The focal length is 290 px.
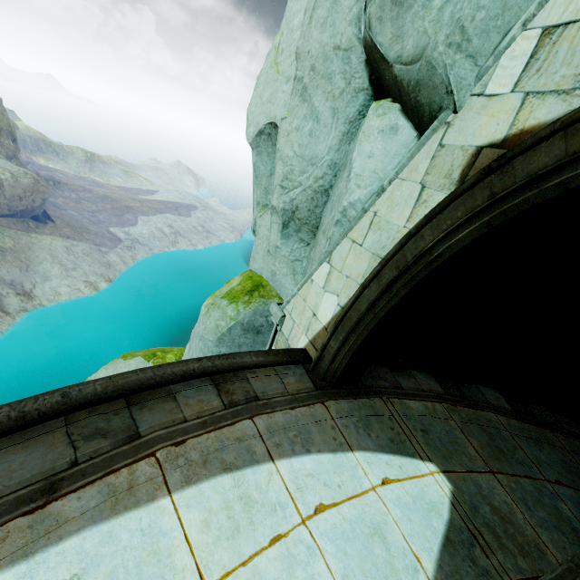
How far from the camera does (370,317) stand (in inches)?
133

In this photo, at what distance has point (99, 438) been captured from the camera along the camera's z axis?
8.16ft

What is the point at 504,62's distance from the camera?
7.55 ft

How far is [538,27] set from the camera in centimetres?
212

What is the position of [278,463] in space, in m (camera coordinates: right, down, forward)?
(-0.11, 1.66, 2.78)

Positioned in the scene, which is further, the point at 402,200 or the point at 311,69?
the point at 311,69

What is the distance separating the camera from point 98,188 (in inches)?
1928

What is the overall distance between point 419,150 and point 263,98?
15.0 feet

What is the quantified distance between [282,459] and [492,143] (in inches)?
131

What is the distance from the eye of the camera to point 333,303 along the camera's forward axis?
3.96 m

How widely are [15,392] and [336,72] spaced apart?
90.0ft

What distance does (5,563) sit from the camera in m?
1.71

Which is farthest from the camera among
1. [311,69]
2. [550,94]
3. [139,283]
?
[139,283]

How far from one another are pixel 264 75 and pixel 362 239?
5197mm

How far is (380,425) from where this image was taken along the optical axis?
363 cm

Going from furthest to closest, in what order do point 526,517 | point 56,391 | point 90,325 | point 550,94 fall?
point 90,325
point 526,517
point 56,391
point 550,94

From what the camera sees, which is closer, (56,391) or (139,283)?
(56,391)

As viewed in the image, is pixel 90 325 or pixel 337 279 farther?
pixel 90 325

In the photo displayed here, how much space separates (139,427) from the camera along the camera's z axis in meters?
2.68

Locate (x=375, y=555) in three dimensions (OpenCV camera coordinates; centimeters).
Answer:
(69, 214, 233)

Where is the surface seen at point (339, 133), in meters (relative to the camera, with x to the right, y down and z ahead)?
(0.72, -2.27, 4.21)

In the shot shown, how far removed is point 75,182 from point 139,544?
61.4m

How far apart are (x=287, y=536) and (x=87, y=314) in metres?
30.8
